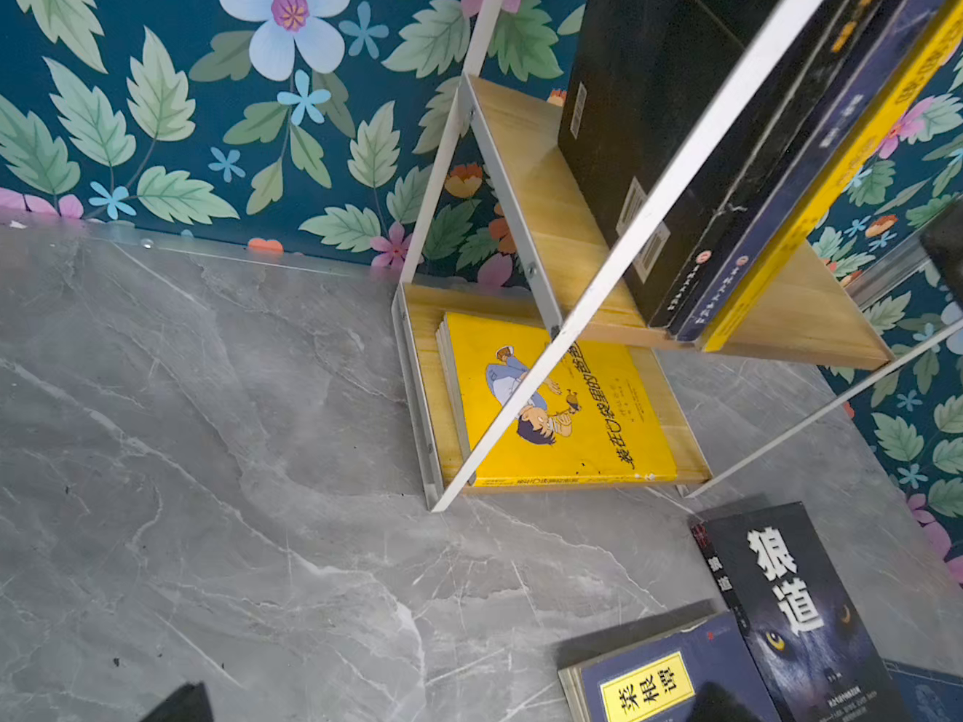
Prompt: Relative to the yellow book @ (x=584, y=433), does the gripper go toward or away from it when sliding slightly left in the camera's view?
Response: away from

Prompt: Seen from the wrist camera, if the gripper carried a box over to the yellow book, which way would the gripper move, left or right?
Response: right

